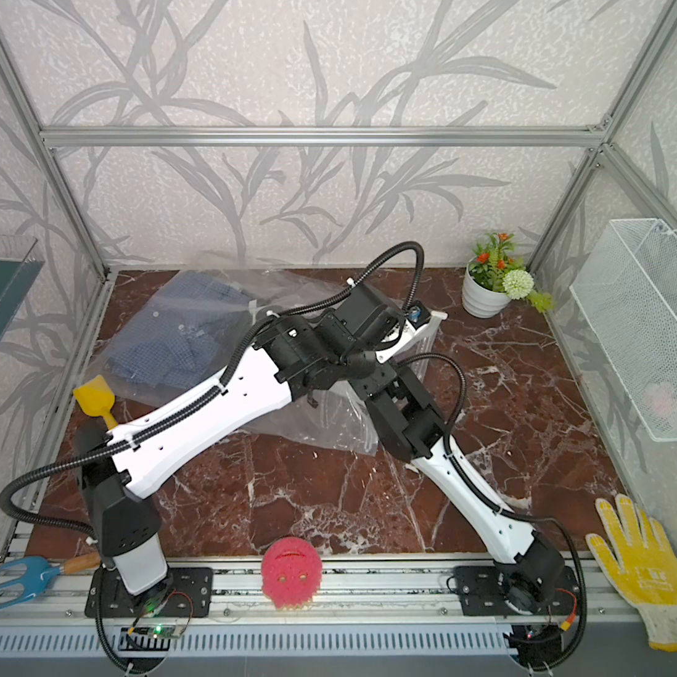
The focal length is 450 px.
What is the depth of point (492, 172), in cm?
105.9
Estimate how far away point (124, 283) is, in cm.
120.4
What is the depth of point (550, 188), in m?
1.087
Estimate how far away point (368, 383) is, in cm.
62.9
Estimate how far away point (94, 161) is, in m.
1.018
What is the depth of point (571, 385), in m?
1.011
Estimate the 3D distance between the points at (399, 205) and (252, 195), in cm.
36.4
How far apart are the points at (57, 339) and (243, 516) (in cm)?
61.3
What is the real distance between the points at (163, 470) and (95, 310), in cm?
85.4
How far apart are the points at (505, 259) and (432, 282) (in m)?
0.202
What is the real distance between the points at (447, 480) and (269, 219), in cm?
74.0
